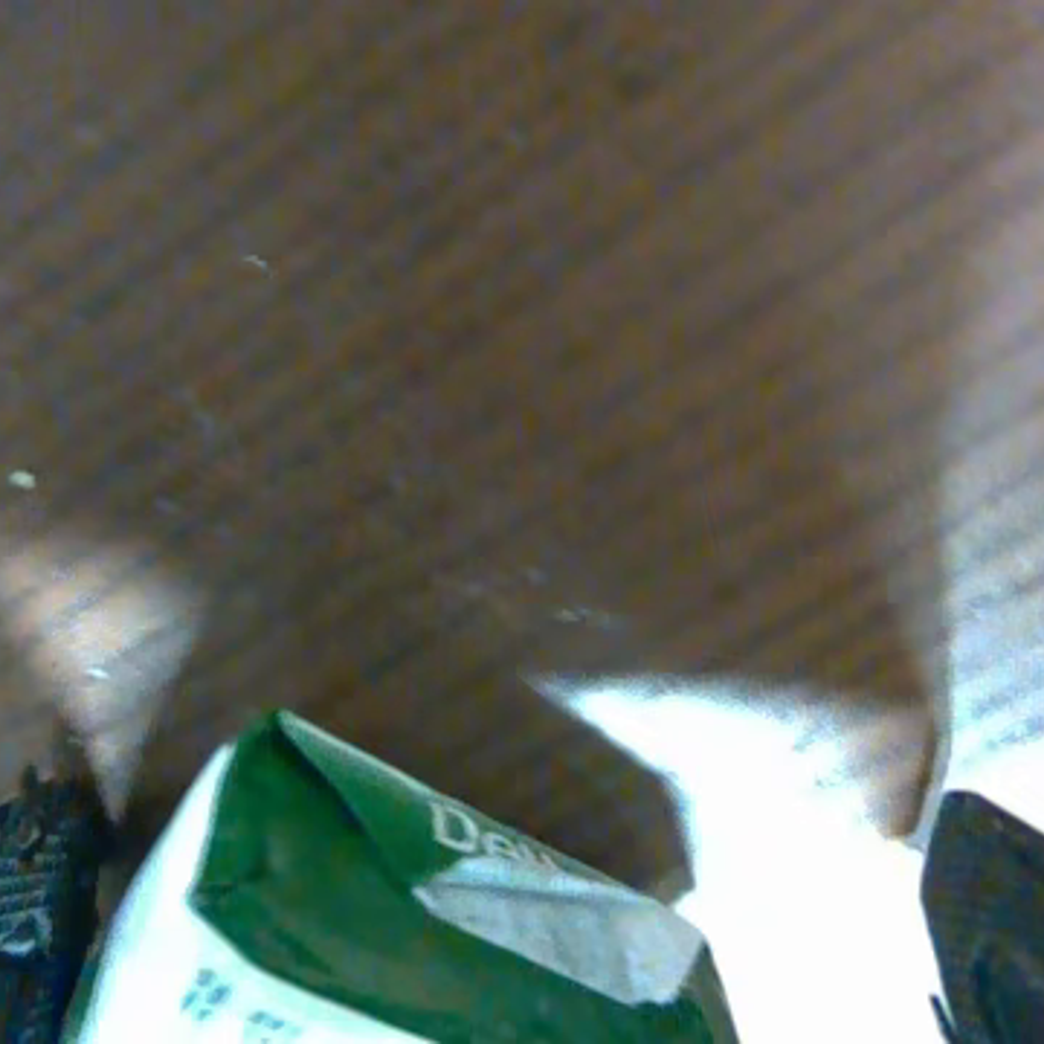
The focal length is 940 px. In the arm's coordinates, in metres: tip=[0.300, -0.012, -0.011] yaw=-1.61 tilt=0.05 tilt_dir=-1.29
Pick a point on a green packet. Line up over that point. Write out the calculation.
Green packet: at (346, 912)
Spot straight below the gripper: (504, 839)
Error right in the image ≈ -0.013 m
Error up in the image ≈ 0.014 m (measured parallel to the ground, though from here the point appears below the landing spot)
Image right, in the arm's axes = (cos(yaw), sin(yaw)) = (cos(-1.61), sin(-1.61)) = (-0.039, -0.999)
Image up, in the arm's axes = (-sin(yaw), cos(yaw)) = (0.999, -0.039)
Move = error right × image right + error up × image up = -0.013 × (-0.039, -0.999) + 0.014 × (0.999, -0.039) = (0.014, 0.012) m
Goal = tip + move = (0.300, -0.012) + (0.014, 0.012) = (0.314, 0.000) m
Length of the move = √(0.014² + 0.012²) = 0.018 m
Lined up to begin with (within 0.02 m)? 0.018 < 0.02, so yes
